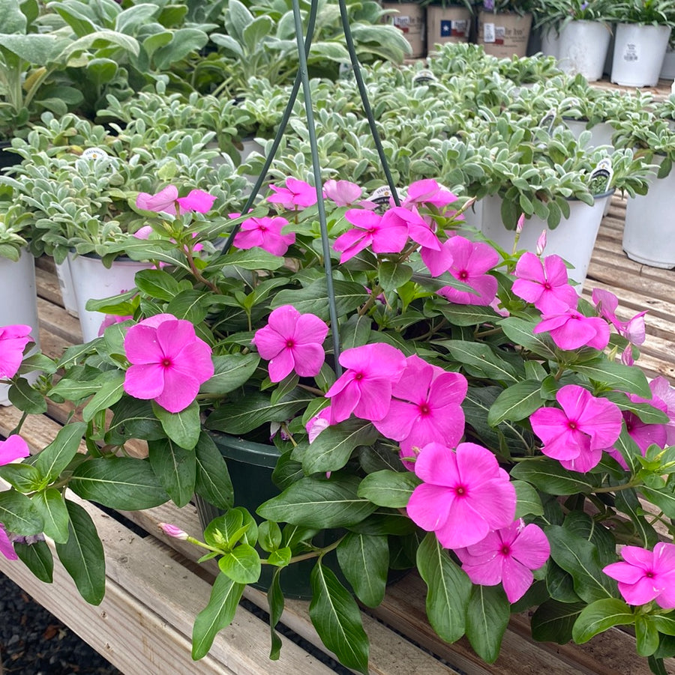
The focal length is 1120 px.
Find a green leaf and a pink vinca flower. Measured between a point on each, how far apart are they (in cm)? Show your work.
Green leaf: at (318, 503), depth ≈ 63.4 cm
Pink vinca flower: at (460, 494), depth ≈ 57.7 cm
Gap in the image plane ≈ 7.5 cm
Depth gap = 63.4 - 57.7 = 5.7 cm
Distance = sqrt(gap in the image plane^2 + depth gap^2) = sqrt(7.5^2 + 5.7^2) = 9.4 cm
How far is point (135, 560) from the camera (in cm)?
81.9
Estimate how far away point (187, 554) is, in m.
0.83
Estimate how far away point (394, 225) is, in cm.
66.3
